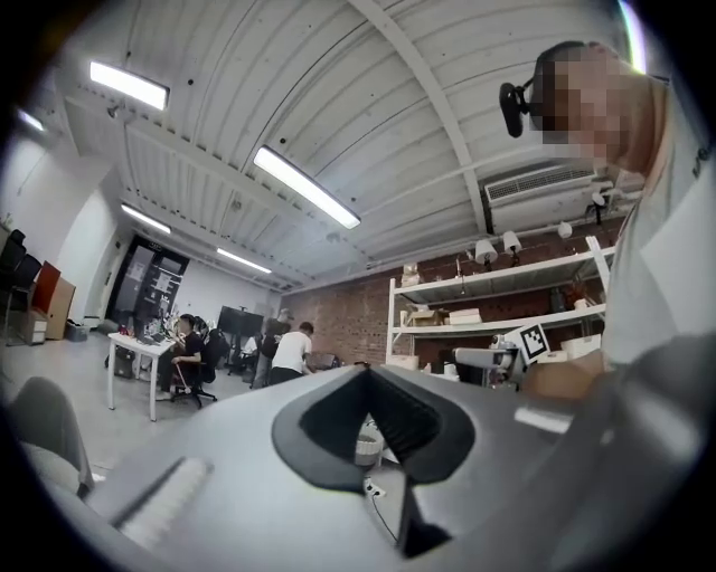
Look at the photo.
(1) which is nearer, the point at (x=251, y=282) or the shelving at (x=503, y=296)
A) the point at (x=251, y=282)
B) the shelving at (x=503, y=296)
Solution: B) the shelving at (x=503, y=296)
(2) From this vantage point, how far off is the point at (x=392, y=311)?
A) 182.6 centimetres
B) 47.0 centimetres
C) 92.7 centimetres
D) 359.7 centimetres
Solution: A) 182.6 centimetres
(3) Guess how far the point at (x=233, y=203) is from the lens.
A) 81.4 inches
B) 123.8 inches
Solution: A) 81.4 inches
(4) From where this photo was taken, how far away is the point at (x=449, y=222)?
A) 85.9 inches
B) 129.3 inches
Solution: A) 85.9 inches
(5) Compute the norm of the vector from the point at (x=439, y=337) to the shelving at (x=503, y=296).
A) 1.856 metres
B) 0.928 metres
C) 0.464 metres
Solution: B) 0.928 metres
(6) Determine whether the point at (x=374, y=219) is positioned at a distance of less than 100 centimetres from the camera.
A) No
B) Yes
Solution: A) No
